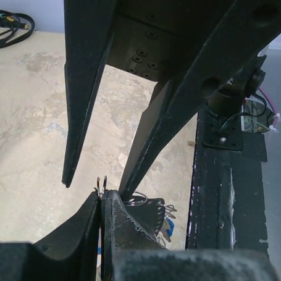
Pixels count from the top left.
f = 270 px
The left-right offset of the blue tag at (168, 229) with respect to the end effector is 8.3 cm to the right.
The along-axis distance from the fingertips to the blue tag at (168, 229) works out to 9.6 cm.
